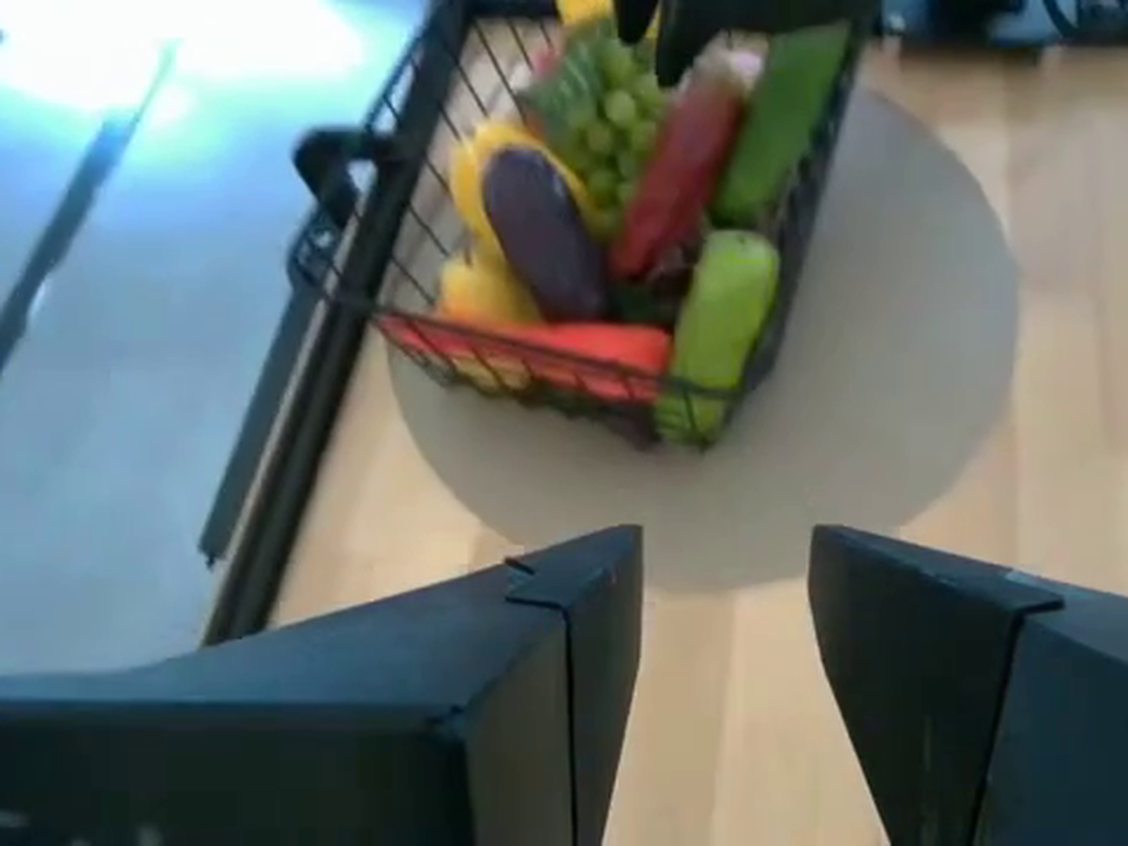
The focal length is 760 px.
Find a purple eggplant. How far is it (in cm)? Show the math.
Position in the image: (548, 245)
Edge pixels: (498, 150), (588, 318)
Size in the image = sqrt((588 - 498)^2 + (318 - 150)^2) = 191 px
Real size ≈ 8.9 cm
Distance = focal length * real size / size in the image = 760 * 8.9 / 191 = 35.4 cm
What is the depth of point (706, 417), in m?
0.391
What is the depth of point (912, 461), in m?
0.415
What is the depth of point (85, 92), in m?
1.794
